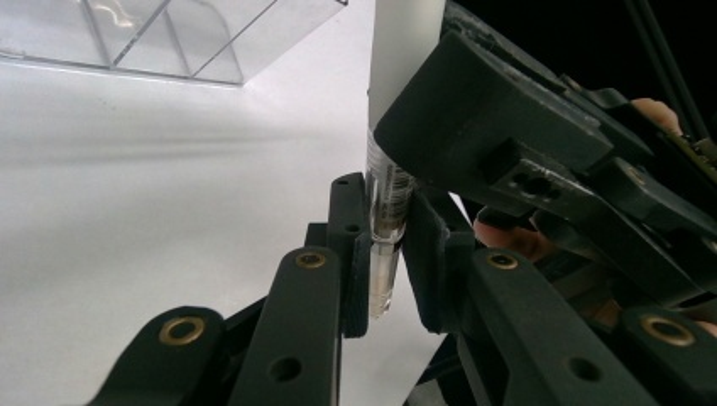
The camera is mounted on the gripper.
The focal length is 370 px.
Pixel <481, 274> nearer to the lens than pixel <22, 344>? (yes/no)
yes
Pixel <279, 36> nearer to the lens than pixel <518, 129>? (yes/no)
no
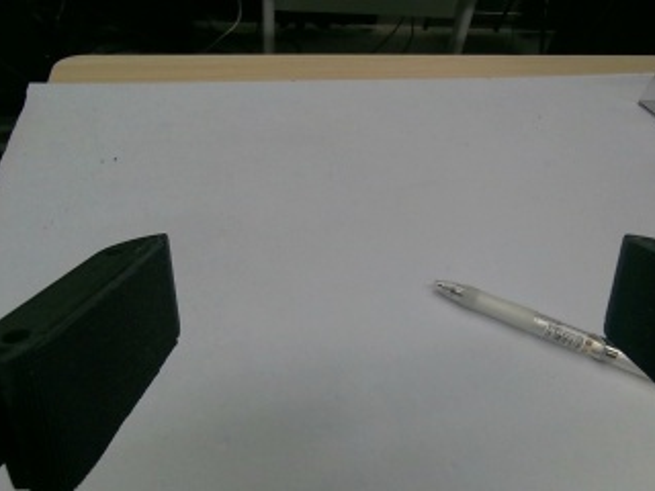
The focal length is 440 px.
Pixel <140, 359> nearer to the lens than pixel <502, 356>? (yes/no)
yes
Pixel <21, 264> nearer to the lens than pixel <555, 228>? (yes/no)
yes
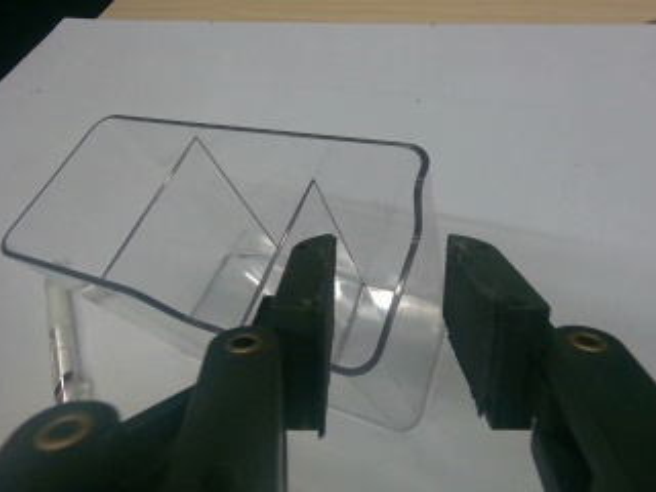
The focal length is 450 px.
Pixel <269, 146> nearer to the lens than pixel <527, 70>? (yes/no)
yes
Pixel <517, 265> nearer to the lens than pixel <91, 177>? (yes/no)
no
